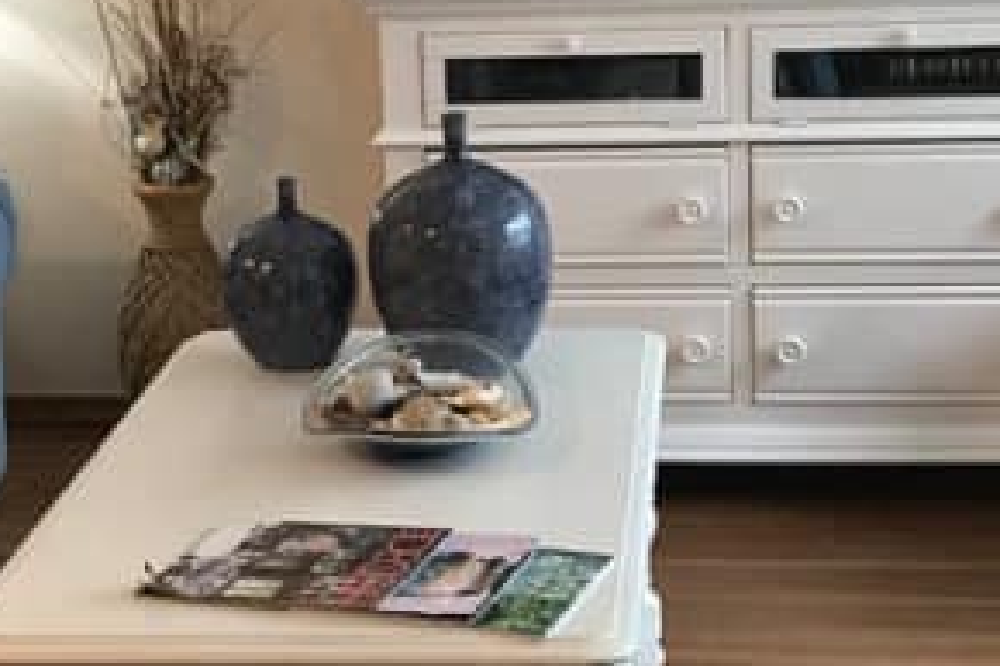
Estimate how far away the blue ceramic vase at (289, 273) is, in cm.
305.1
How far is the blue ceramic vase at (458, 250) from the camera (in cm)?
301.0
